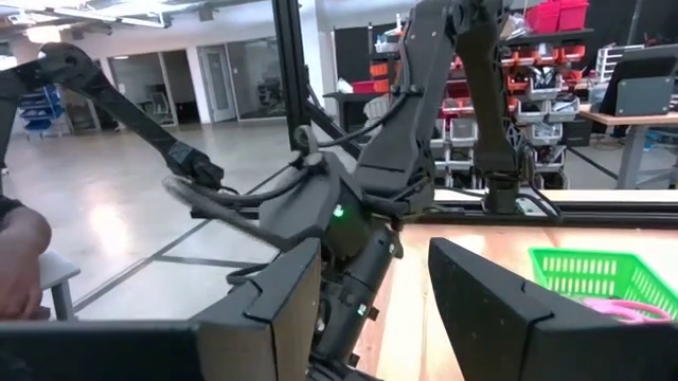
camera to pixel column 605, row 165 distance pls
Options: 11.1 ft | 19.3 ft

11.1 ft

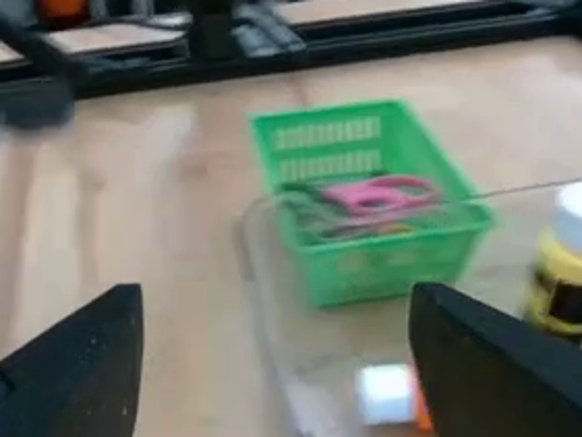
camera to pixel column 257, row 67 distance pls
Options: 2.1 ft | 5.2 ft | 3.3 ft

2.1 ft

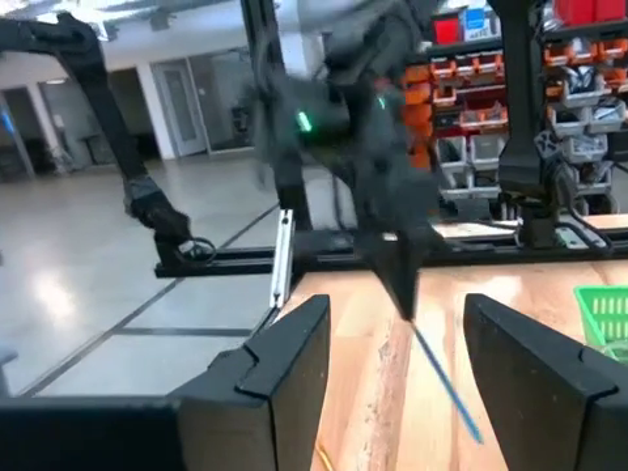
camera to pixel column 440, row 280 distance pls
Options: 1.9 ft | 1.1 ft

1.9 ft

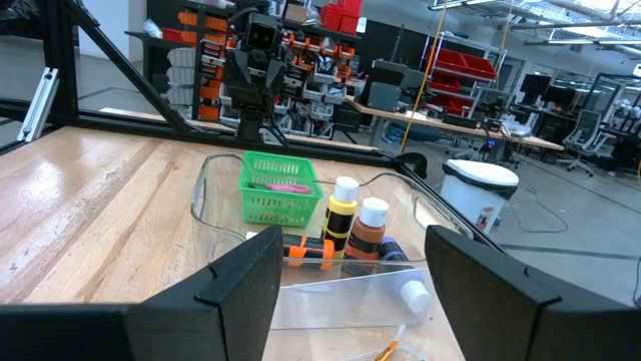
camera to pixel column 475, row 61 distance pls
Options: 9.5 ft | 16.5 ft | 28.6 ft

16.5 ft

